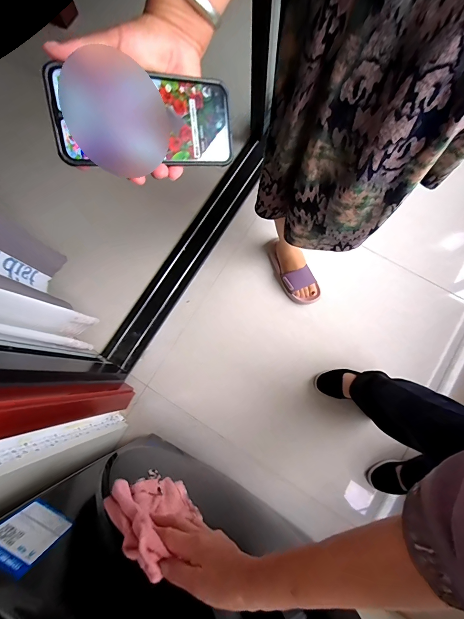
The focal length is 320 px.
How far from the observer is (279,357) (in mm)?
1059

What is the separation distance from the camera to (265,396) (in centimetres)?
105.0

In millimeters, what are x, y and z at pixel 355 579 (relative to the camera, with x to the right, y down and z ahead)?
(118, 257, 303)

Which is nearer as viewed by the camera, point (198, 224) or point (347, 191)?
point (347, 191)

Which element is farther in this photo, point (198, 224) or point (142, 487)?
point (198, 224)

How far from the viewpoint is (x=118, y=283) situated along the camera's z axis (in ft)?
3.819

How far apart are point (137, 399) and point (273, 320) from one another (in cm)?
51.7

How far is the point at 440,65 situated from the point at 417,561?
487 millimetres

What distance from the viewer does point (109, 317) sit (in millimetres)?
1152

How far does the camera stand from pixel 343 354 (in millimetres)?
1031

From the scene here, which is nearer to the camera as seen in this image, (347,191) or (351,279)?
(347,191)

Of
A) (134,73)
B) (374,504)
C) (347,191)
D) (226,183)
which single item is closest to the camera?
(134,73)

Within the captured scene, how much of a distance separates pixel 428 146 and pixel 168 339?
86.9 cm

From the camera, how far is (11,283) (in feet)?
2.988

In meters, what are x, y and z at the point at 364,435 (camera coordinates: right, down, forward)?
(0.419, 0.399, 1.007)

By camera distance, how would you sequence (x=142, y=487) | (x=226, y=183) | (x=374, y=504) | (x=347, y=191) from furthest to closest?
(x=226, y=183) > (x=374, y=504) > (x=347, y=191) > (x=142, y=487)

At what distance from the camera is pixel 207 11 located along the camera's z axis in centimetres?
27.7

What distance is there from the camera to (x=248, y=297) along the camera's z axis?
1081 mm

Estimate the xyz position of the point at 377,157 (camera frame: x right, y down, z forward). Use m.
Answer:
(0.215, -0.224, 0.470)

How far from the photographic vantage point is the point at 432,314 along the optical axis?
1.010 metres

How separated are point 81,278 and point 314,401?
896mm

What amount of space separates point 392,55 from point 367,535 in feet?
1.690

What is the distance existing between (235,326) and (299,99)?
713 mm
